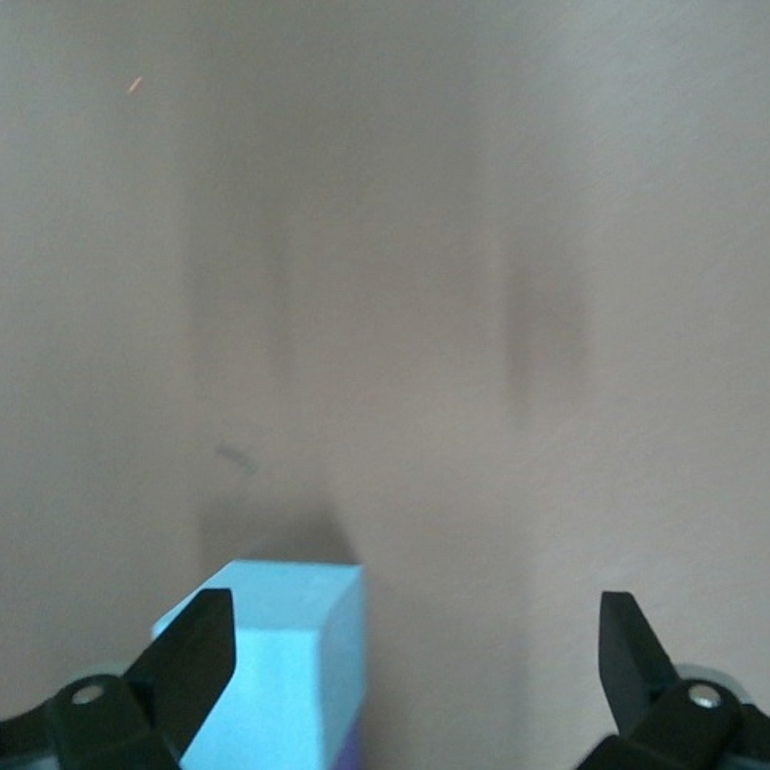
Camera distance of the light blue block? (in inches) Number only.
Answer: 8.2
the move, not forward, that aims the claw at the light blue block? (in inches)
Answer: 1.9 to the left, 2.0 down
